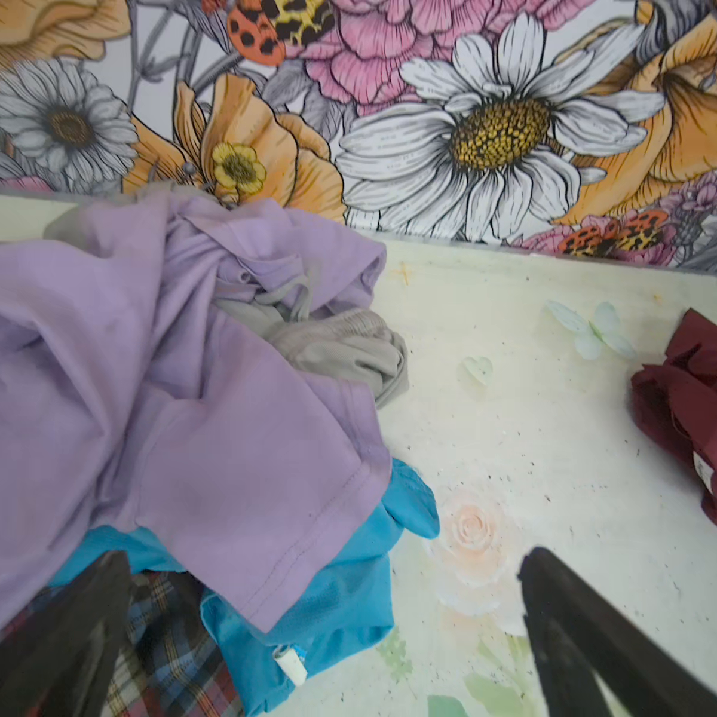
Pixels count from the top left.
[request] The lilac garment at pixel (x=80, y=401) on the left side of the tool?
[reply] Yep.
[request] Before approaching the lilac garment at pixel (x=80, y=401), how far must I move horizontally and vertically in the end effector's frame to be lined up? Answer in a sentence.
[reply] The alignment correction needed for the lilac garment at pixel (x=80, y=401) in the gripper frame is 12.5 cm left and 2.9 cm down.
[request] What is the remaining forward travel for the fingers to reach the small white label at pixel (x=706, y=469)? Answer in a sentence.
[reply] The forward distance from the fingertips along the tool axis to the small white label at pixel (x=706, y=469) is 20.6 cm.
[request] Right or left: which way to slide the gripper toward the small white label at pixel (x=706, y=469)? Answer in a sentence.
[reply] The small white label at pixel (x=706, y=469) is positioned to the gripper's right.
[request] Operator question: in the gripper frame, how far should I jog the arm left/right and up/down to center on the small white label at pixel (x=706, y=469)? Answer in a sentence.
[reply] To line the gripper up with the small white label at pixel (x=706, y=469) in its own frame, it should move 33.8 cm right and 16.2 cm down.
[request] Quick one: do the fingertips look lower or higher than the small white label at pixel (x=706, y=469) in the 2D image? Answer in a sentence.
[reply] In the 2D image, the fingertips appear lower than the small white label at pixel (x=706, y=469).
